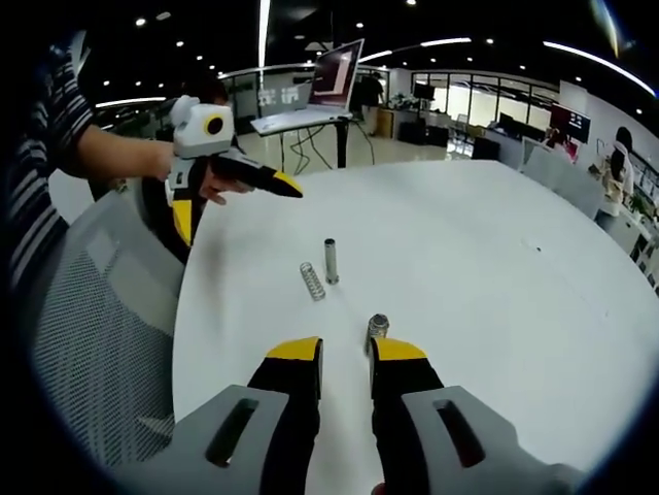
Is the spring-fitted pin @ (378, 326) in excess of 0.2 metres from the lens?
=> no
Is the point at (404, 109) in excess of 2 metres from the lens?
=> yes
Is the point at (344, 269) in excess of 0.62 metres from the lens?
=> no
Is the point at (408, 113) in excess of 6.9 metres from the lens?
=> no
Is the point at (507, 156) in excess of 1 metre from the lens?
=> yes
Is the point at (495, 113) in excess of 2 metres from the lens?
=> yes
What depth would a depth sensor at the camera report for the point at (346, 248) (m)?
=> 0.31 metres
